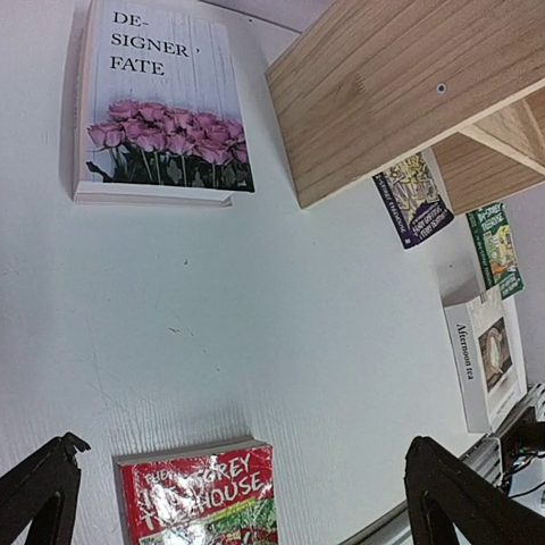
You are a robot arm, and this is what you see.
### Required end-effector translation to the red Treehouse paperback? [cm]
Left by 3.7 cm, then down by 20.3 cm, then forward by 10.6 cm.

